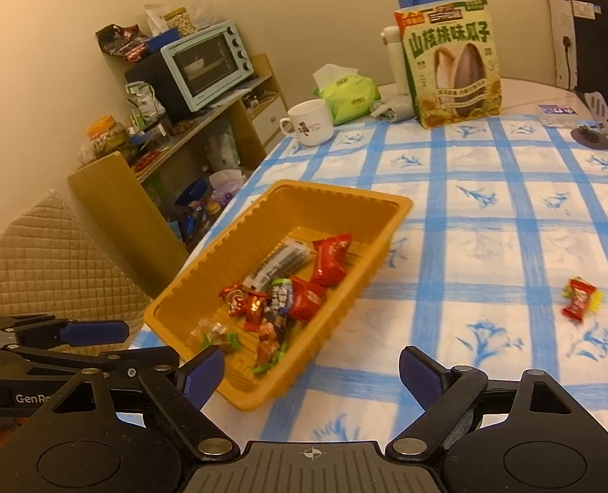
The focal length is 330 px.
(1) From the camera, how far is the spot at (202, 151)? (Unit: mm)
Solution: 1429 mm.
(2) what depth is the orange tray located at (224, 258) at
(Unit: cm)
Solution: 42.0 cm.
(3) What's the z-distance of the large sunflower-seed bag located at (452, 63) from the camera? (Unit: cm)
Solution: 50.0 cm.
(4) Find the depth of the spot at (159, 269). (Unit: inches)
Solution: 44.4 in.
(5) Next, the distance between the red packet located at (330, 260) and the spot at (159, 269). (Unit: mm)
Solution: 942 mm.
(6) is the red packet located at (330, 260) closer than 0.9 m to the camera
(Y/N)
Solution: Y.
